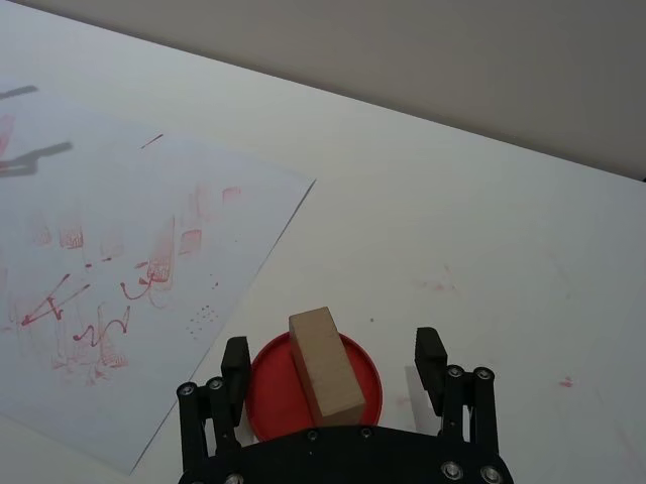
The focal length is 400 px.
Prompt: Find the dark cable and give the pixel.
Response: No dark cable in view, so I can't say.

